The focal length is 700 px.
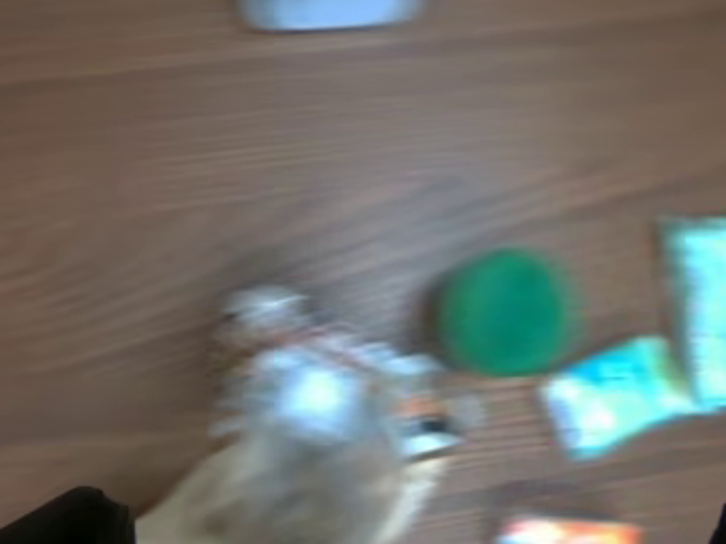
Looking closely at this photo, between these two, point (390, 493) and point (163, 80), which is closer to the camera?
point (390, 493)

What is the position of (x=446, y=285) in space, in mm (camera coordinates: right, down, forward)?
(52, 9, 430)

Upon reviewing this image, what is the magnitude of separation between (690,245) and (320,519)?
28.2cm

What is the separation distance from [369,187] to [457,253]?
0.224 ft

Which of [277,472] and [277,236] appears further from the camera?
[277,236]

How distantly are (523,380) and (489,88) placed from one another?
0.188 m

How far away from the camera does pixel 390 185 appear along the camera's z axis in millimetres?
435

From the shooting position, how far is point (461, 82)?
0.446m

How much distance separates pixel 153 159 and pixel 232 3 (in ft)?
0.363

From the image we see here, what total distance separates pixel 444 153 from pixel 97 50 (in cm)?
21.9

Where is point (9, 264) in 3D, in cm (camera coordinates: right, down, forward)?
(-20.3, -0.4, 41.5)

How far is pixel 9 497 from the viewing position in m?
0.400

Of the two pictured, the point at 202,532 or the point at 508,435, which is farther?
the point at 508,435

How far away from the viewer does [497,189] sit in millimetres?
440

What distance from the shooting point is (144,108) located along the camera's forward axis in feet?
1.415

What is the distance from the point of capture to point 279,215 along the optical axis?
0.429 m

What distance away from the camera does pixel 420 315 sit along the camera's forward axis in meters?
0.427

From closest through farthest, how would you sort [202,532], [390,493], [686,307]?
[202,532]
[390,493]
[686,307]

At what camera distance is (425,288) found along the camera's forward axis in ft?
1.408

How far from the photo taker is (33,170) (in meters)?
0.422

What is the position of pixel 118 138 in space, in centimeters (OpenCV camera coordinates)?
(-14.5, -8.0, 42.8)

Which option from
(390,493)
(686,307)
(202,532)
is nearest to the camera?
(202,532)

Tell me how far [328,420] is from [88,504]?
0.934 ft
